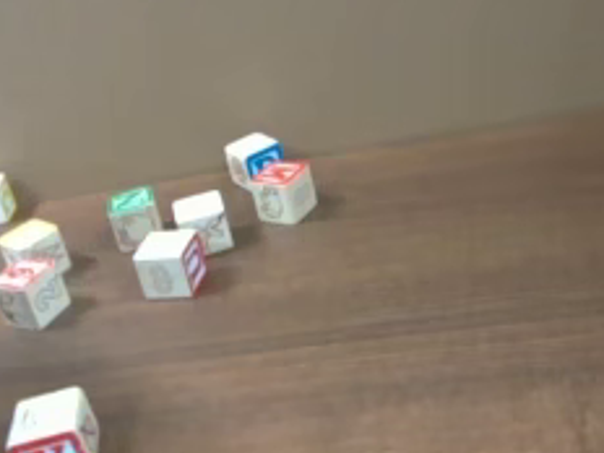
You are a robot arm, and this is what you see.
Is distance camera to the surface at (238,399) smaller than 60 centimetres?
yes
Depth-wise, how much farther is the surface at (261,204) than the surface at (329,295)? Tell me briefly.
Estimated 8.9 centimetres.
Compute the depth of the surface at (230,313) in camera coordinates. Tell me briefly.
It's about 47.8 centimetres away.
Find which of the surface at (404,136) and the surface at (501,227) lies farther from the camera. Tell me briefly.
The more distant is the surface at (404,136).
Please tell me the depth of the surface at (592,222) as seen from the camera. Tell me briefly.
Depth: 47.9 centimetres.
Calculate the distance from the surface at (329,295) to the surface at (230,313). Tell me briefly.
Around 5.6 centimetres, point to point.
